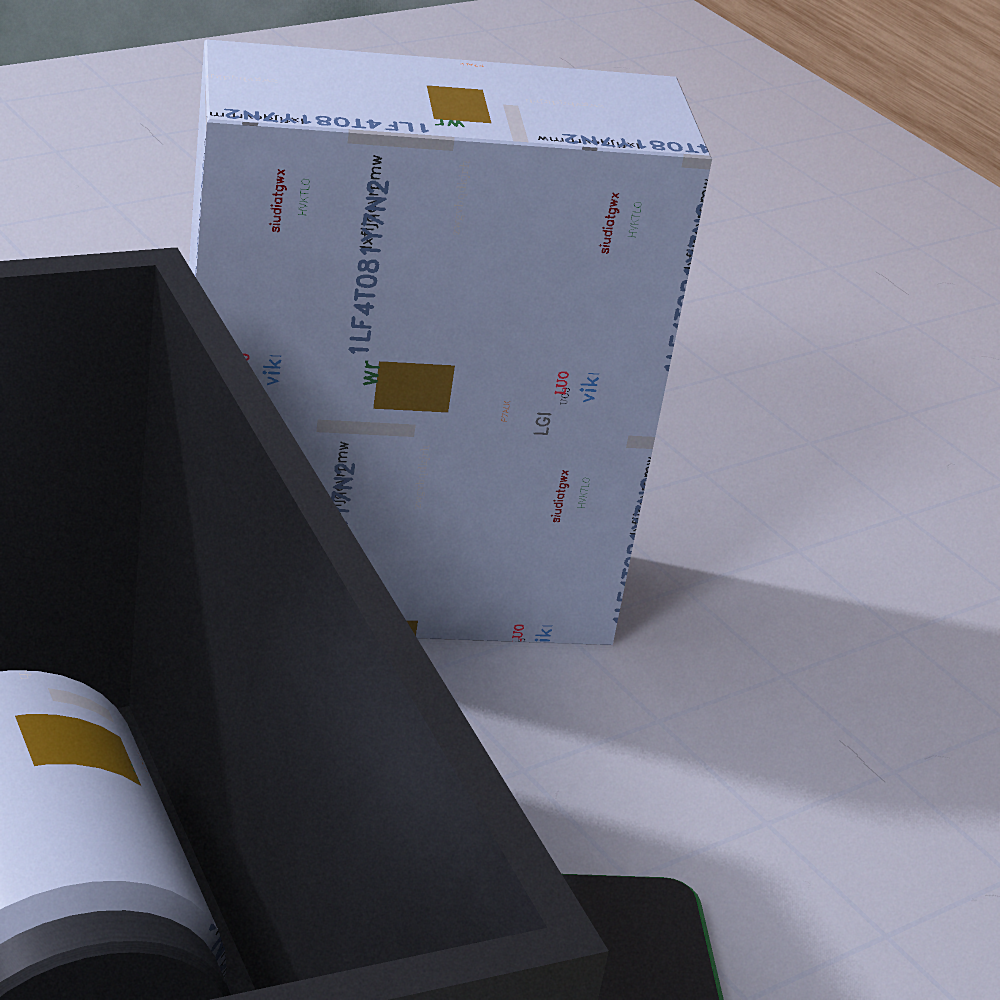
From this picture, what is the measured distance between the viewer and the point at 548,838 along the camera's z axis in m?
0.748

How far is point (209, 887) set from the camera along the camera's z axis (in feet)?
2.310

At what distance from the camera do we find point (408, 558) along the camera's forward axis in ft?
2.640

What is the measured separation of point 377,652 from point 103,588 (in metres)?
0.217

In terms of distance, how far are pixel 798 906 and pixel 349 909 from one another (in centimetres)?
20.4

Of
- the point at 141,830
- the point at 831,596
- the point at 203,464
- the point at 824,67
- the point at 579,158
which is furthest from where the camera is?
the point at 824,67

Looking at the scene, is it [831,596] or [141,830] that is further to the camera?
[831,596]

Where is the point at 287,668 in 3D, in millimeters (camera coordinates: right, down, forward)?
(-56, 44, 608)

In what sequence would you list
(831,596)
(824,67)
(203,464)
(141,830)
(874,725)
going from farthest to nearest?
(824,67) → (831,596) → (874,725) → (203,464) → (141,830)

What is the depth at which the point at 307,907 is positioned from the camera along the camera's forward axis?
0.617 meters

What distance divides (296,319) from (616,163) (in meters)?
0.114

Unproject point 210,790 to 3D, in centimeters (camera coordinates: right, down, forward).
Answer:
(-8.7, 8.7, 69.1)

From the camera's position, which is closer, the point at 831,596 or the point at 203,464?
the point at 203,464

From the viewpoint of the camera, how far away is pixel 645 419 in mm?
783

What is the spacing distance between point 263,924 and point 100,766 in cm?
7.3

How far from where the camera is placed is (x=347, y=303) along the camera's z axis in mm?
744

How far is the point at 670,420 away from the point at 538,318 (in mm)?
228

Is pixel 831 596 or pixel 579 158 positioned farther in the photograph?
pixel 831 596

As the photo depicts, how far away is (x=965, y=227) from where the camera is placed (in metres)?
1.171

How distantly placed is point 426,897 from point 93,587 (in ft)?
0.786

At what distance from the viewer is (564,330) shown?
76.0 cm

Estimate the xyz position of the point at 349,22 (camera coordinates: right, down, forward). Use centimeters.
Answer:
(-8.3, -26.5, 128.2)

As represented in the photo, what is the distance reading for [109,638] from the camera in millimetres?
750
